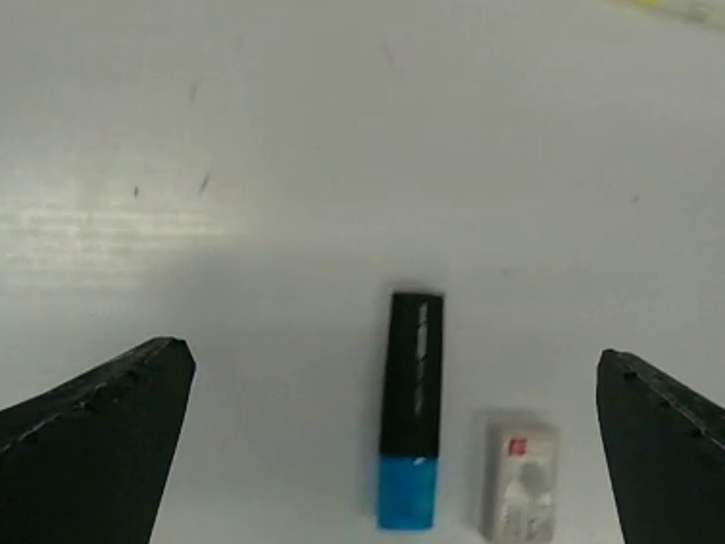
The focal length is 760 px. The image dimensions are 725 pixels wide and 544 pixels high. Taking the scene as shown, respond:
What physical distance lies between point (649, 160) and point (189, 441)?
255 mm

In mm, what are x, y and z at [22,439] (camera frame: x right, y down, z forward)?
(-42, 21, 95)

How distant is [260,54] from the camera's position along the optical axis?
0.329m

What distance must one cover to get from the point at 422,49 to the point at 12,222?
18.8 centimetres

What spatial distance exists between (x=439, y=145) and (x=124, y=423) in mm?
249

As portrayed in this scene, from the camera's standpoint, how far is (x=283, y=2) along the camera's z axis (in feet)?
1.084

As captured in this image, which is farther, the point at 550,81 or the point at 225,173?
the point at 550,81

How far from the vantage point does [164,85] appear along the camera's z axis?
320mm

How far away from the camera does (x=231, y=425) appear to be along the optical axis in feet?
1.072

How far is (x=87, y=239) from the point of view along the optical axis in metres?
0.314

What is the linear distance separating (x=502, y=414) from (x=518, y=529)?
0.053m

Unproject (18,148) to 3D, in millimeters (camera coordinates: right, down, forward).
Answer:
(-136, -49, 308)

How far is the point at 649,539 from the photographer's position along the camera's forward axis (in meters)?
0.112

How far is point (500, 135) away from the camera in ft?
1.156

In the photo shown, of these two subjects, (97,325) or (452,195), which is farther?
(452,195)

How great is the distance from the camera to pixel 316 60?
13.14 inches

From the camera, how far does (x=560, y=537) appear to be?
360mm

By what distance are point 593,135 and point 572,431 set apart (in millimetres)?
145

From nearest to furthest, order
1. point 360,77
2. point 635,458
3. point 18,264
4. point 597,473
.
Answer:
point 635,458, point 18,264, point 360,77, point 597,473

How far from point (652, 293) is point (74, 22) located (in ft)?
0.953

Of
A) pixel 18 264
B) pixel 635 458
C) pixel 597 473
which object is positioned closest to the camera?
pixel 635 458

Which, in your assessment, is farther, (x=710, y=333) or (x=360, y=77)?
(x=710, y=333)

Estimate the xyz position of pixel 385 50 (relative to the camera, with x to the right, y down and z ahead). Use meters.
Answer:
(0.011, -0.099, 0.340)
